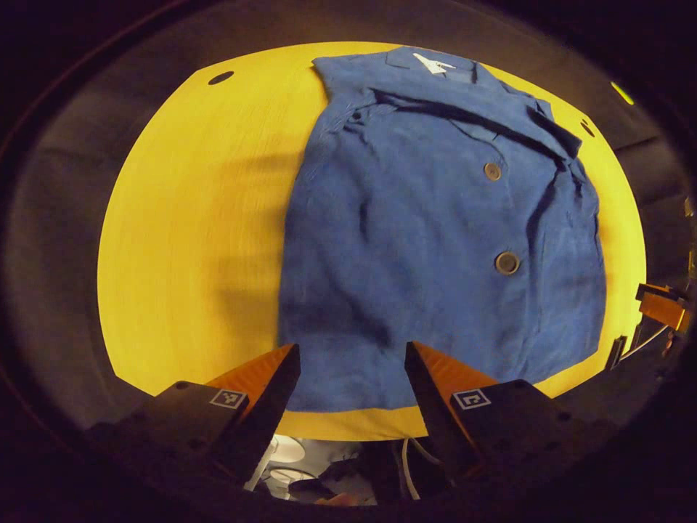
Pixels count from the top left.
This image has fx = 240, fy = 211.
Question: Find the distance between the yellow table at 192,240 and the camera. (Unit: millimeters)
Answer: Roughly 220 mm.

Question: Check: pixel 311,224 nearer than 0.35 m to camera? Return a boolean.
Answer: True

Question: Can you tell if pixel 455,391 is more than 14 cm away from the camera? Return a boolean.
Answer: False

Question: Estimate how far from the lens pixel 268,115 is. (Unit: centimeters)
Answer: Roughly 23.7 cm.

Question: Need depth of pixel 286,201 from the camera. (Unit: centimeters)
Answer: Roughly 22.5 cm.

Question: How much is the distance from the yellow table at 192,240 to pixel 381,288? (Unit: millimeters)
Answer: Roughly 214 mm.

